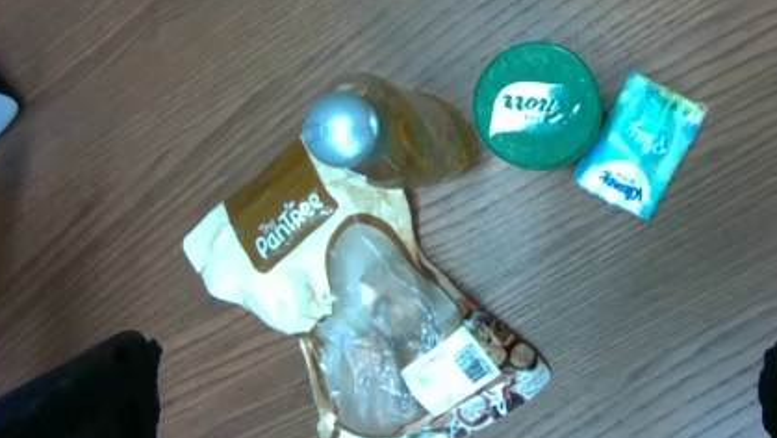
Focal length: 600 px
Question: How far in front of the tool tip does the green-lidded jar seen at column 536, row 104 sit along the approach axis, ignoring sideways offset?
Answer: 20.9cm

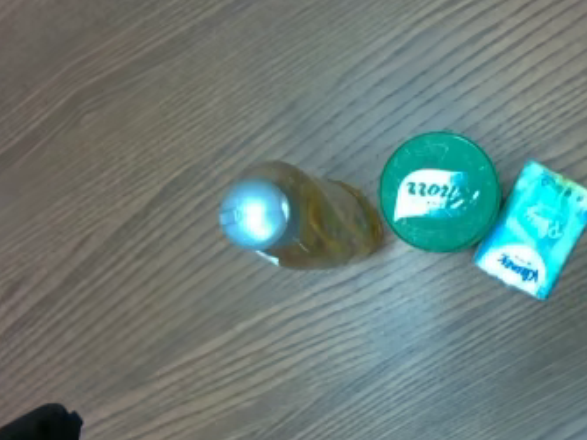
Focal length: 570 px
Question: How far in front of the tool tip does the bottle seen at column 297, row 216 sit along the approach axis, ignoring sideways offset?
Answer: 14.9cm

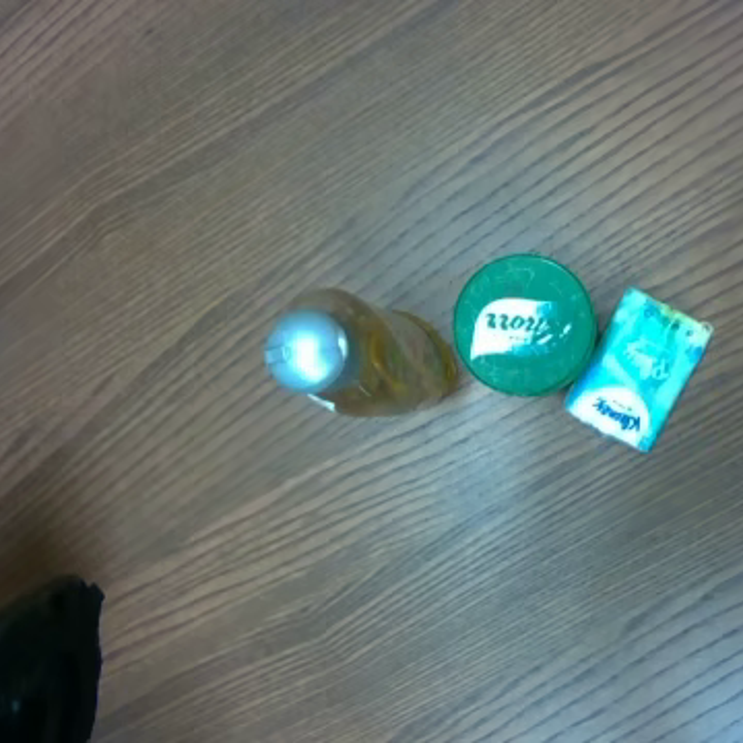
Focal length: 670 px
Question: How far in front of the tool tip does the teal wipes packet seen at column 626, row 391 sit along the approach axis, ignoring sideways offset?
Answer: 24.4cm

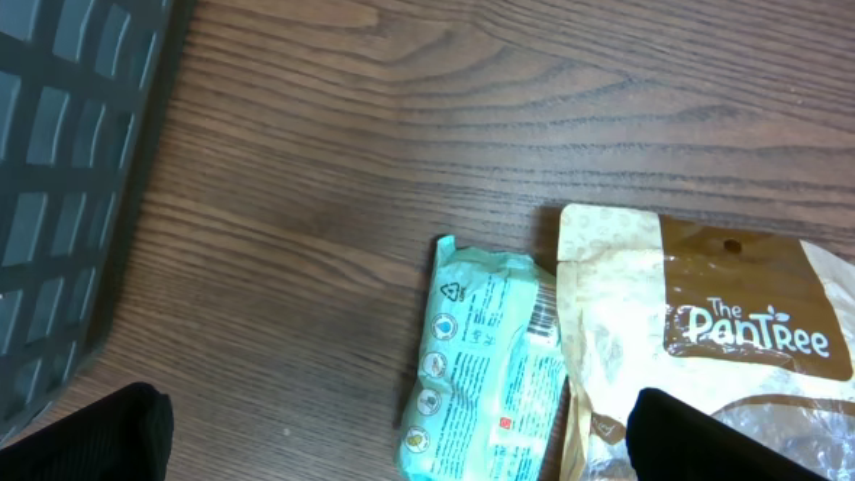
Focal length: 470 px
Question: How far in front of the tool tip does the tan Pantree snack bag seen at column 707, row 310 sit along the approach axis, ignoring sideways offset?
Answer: 9.1cm

